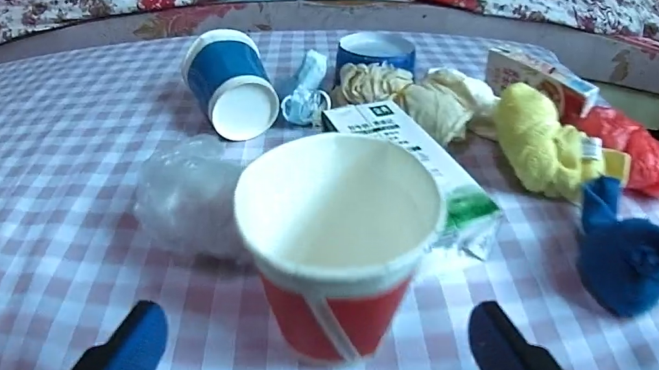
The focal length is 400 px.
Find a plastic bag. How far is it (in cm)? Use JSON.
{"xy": [183, 195], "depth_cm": 17.8}
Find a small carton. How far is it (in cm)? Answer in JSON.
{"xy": [512, 63], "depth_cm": 32.0}
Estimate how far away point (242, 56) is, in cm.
29.4
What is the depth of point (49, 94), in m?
0.384
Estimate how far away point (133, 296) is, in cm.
18.8
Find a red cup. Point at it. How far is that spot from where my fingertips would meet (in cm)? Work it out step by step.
Where the fingertips would meet: pixel (314, 300), depth ≈ 13.1 cm
Red cup: pixel (335, 189), depth ≈ 14.7 cm
Forward = object depth - fingertip depth = 14.7 - 13.1 = 1.6 cm
Right of the fingertips ≈ 0.8 cm
Down from the fingertips ≈ -3.7 cm
Straight-line distance = √(forward² + right² + down²) = √(1.6² + 0.8² + (-3.7)²) = 4.1 cm
